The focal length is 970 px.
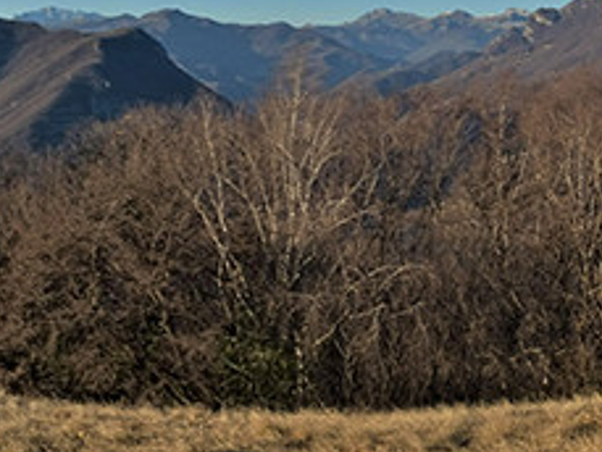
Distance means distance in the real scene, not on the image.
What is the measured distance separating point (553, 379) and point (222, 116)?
1836cm

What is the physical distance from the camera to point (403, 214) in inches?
1724

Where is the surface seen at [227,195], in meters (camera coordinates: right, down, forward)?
(-2.71, -1.06, 34.03)

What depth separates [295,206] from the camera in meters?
30.8

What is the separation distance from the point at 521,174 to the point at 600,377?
10.4 metres

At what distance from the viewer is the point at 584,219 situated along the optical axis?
3711 centimetres

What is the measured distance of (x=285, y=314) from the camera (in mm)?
29667

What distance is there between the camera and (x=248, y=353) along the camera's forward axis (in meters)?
29.8

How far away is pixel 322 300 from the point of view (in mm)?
29412

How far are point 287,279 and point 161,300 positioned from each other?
3810mm

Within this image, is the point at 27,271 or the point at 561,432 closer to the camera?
the point at 561,432

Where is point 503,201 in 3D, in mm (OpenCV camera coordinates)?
(7490, -1017, 40936)

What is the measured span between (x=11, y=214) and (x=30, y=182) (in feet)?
35.3

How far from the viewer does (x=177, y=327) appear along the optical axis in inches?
1196

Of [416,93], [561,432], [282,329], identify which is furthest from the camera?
[416,93]

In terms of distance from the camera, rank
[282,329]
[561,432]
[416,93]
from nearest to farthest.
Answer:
1. [561,432]
2. [282,329]
3. [416,93]

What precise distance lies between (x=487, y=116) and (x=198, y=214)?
24.3 m

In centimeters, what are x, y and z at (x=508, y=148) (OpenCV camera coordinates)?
(961, -385, 5111)

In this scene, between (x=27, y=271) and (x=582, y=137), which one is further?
(x=582, y=137)

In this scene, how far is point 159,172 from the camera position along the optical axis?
1430 inches

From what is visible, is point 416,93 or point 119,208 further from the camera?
point 416,93

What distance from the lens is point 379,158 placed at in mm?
43326

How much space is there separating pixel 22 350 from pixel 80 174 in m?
16.3
